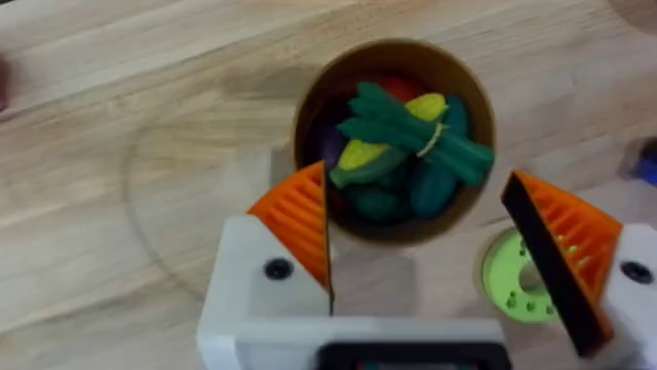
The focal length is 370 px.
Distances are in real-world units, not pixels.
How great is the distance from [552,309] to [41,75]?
51.9 centimetres

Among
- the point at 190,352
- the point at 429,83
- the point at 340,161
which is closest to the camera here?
the point at 340,161

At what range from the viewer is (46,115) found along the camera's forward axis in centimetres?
34.4

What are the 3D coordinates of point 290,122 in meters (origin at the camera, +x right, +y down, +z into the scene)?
(-0.034, -0.062, 0.353)

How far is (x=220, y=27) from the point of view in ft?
1.150

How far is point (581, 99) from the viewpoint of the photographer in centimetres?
36.5

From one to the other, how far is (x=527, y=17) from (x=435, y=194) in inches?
8.81

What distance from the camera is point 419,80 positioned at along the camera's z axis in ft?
1.002

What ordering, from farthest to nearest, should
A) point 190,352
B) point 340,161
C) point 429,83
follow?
point 190,352, point 429,83, point 340,161

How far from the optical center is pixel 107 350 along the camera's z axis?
34.2 cm

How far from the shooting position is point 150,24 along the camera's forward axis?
0.347 meters

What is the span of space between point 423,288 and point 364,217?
0.393ft

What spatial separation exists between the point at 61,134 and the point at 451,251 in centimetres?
38.0

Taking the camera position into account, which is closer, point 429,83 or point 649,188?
point 429,83

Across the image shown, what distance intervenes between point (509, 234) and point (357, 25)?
9.71 inches

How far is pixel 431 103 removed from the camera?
265mm

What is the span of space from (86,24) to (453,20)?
0.344 meters

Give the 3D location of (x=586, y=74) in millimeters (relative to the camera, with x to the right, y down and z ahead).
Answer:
(255, -112, 365)

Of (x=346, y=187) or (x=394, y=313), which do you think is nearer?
(x=346, y=187)

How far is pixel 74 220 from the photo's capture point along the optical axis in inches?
13.54

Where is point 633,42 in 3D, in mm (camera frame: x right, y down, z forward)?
(304, -144, 368)

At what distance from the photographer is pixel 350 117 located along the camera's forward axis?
284 millimetres

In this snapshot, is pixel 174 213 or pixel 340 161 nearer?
pixel 340 161
